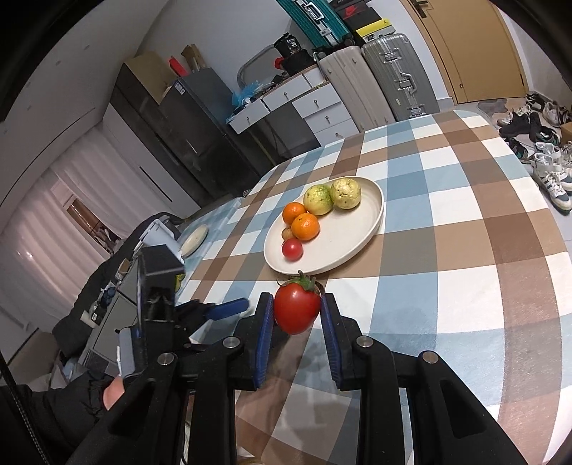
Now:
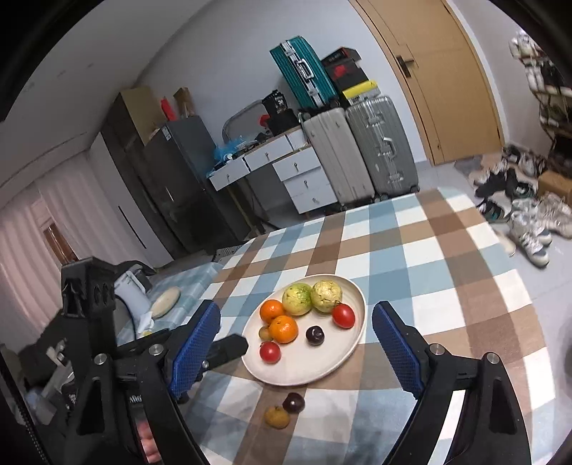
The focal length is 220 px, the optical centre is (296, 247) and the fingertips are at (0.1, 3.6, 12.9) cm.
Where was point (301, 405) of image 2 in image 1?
[322, 294]
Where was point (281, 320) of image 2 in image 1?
[302, 216]
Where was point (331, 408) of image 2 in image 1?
[352, 296]
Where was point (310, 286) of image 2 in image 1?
[329, 186]
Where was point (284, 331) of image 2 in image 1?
[305, 225]
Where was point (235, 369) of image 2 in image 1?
[258, 274]
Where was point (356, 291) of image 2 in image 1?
[374, 187]
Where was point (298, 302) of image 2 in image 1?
[318, 199]
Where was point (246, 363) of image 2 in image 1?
[269, 262]
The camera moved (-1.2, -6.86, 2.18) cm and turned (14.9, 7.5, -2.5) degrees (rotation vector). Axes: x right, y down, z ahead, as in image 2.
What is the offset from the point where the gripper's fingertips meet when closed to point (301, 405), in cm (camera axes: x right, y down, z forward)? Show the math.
Match in image 1: (322, 294)
Lens distortion: too large to triangulate
Depth by eye ≈ 20.9 cm
Right of the camera ≈ 0.6 cm
Down from the camera ≈ 18.5 cm
Offset = (right, down, depth) − fingertips = (0.6, 18.5, 20.9) − (0.1, 3.6, 12.9) = (0.5, 14.9, 8.0) cm
If I closed now, would that point be between the fingertips? no
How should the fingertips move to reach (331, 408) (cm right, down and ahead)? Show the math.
Match in image 1: (352, 296)
Lens distortion: too large to triangulate
Depth by eye ≈ 20.3 cm
Right of the camera ≈ 4.1 cm
Down from the camera ≈ 18.7 cm
Offset = (right, down, depth) − fingertips = (4.1, 18.7, 20.3) − (0.1, 3.6, 12.9) = (4.0, 15.1, 7.4) cm
If I closed now, would that point be between the fingertips? no
